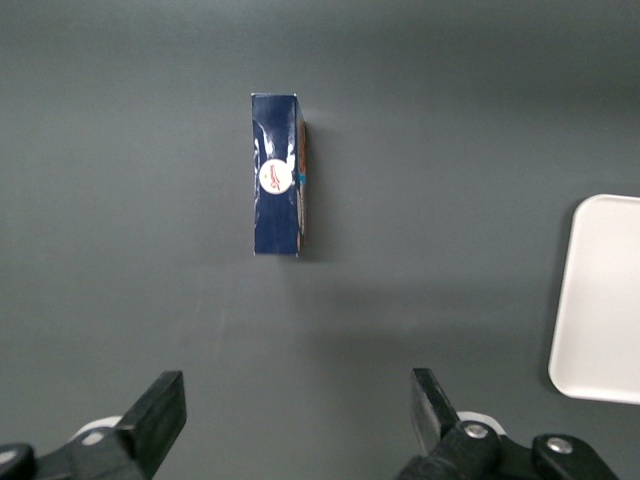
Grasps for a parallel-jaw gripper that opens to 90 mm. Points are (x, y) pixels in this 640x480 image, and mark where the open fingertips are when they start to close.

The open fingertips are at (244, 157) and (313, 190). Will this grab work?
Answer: Yes

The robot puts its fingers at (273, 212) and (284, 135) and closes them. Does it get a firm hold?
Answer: No

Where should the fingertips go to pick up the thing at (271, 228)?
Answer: [[249, 177], [308, 177]]

